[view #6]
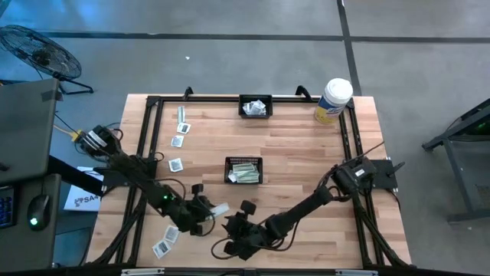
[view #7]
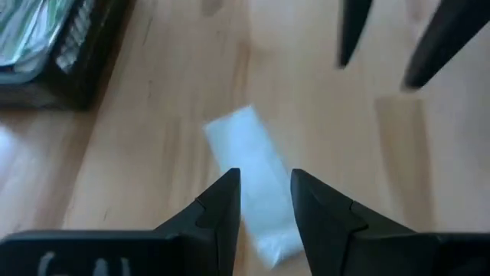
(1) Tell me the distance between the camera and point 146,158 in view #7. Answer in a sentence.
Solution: It's roughly 0.141 m from the lens.
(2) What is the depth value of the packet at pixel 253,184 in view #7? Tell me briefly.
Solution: 0.131 m.
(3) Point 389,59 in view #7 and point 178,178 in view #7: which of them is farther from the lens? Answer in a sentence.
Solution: That's point 389,59 in view #7.
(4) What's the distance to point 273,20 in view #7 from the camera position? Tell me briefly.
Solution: About 0.182 m.
